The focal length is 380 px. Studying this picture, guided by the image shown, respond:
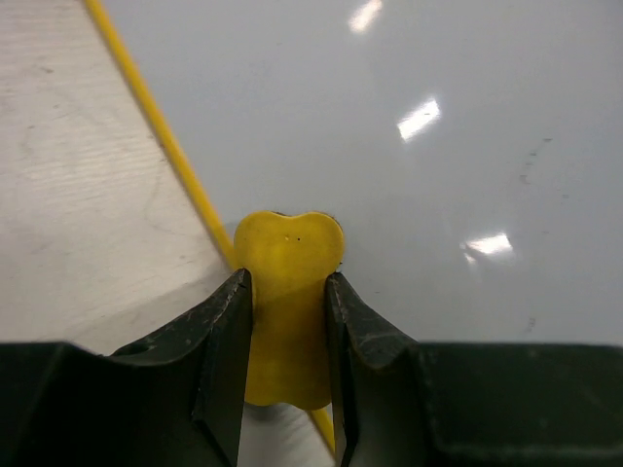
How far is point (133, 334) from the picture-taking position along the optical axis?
0.470 ft

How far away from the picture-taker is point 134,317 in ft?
0.476

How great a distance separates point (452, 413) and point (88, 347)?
13.9 cm

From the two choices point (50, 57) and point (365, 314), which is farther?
point (50, 57)

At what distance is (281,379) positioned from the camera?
13.5 cm

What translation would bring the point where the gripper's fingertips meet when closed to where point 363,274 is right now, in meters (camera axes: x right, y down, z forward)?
(0.036, 0.002, 0.045)

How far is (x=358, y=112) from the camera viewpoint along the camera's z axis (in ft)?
0.756

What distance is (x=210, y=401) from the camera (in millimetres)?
86

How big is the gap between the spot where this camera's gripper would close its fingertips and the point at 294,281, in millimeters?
14

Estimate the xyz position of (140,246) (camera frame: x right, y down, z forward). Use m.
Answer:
(-0.066, 0.004, 0.154)

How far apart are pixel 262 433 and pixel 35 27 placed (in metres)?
0.198

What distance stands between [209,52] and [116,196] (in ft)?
0.313

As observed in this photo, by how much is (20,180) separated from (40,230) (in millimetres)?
21

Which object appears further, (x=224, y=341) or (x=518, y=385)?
(x=224, y=341)

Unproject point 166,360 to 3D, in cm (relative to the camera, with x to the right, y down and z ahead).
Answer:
(-2.3, 2.1, 6.4)

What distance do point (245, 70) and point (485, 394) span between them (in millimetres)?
208

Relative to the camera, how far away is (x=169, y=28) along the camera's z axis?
0.194 meters

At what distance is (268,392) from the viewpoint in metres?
0.135

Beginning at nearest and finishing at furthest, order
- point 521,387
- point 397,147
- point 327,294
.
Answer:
point 521,387 < point 327,294 < point 397,147

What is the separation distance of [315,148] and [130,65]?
3.87 inches

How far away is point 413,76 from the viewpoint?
0.257 metres

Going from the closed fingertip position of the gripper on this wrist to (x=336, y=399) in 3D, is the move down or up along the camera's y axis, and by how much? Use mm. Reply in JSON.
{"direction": "down", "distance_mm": 29}

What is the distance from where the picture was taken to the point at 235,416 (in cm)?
11.5

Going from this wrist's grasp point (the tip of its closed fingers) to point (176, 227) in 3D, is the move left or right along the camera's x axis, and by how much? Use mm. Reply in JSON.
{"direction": "left", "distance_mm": 49}

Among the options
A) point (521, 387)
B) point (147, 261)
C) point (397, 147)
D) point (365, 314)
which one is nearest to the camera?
point (521, 387)

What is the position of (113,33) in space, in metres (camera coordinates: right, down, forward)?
(-0.091, -0.097, 0.180)

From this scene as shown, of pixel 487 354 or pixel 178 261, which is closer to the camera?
pixel 487 354
